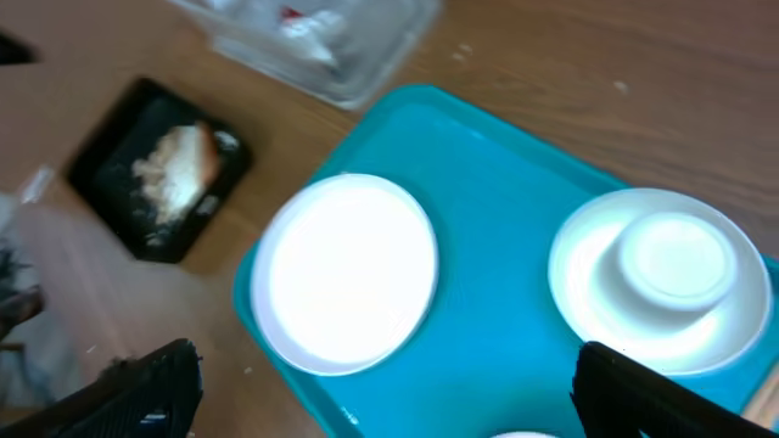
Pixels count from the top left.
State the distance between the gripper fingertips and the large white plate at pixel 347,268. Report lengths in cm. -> 28.2
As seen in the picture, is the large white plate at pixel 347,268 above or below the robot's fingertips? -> above
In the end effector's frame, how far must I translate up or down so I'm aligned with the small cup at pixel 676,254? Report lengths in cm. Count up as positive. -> -3.6
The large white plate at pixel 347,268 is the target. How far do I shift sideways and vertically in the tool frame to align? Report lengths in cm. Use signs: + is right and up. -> (-3.8, -12.8)
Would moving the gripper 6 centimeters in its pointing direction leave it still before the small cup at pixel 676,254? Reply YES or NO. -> YES
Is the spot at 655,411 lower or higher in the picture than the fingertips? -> lower
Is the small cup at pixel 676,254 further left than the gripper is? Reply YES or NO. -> NO
